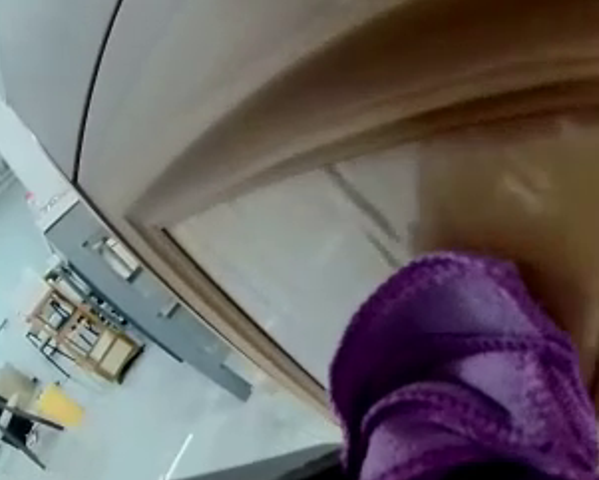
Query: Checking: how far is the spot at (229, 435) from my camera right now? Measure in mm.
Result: Approx. 884 mm.
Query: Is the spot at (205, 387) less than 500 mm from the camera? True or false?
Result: False.
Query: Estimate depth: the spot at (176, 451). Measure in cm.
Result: Approx. 99.5 cm.
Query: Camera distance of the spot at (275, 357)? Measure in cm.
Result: Approx. 22.2 cm.
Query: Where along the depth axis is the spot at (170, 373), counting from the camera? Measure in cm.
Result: Approx. 146.0 cm.
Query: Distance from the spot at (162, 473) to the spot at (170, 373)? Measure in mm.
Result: Approx. 552 mm.
